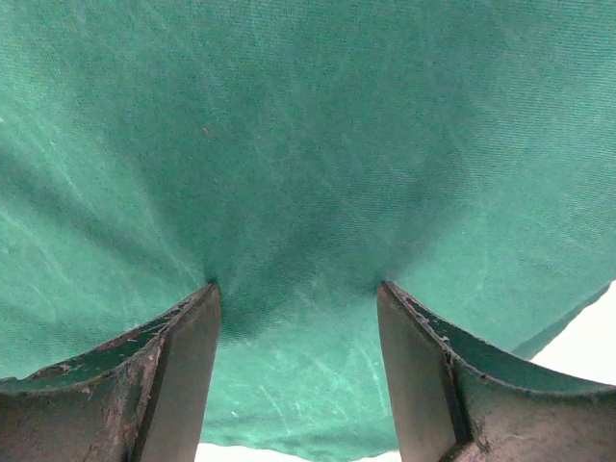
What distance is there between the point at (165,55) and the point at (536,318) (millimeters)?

177 mm.

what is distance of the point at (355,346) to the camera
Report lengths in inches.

7.0 in.

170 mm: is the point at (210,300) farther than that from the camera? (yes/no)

No.

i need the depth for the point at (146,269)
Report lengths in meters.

0.135 m.

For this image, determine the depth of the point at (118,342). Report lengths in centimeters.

9.1 cm.

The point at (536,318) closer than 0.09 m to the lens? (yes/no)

No.

